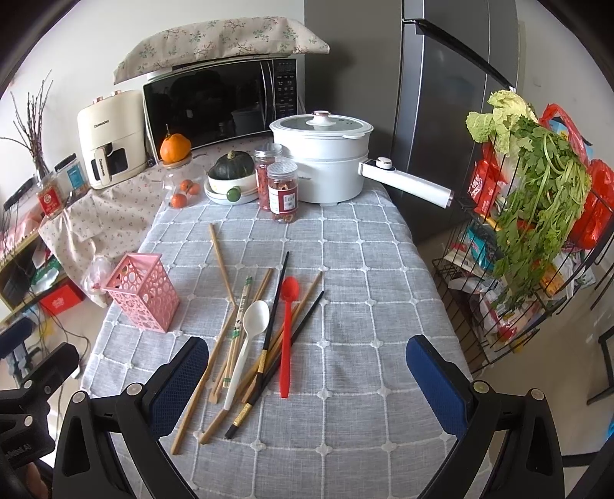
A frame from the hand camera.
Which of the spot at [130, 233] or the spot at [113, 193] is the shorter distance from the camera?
The spot at [113, 193].
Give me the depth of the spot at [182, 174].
Around 49.6 cm.
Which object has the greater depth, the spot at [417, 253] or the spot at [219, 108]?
The spot at [219, 108].
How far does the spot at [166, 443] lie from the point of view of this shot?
Around 18.8 cm.
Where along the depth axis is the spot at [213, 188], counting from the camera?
Around 50.2 cm.
